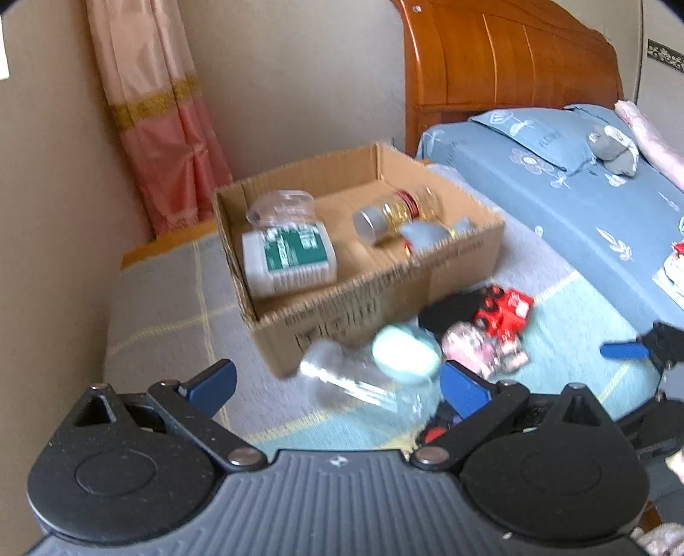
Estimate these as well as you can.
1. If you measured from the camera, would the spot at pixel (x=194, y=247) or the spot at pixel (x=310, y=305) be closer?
The spot at pixel (x=310, y=305) is closer.
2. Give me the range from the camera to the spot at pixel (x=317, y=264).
The camera is 11.4 inches from the spot at pixel (x=317, y=264).
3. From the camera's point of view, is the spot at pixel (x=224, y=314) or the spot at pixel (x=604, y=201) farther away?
It would be the spot at pixel (x=604, y=201).
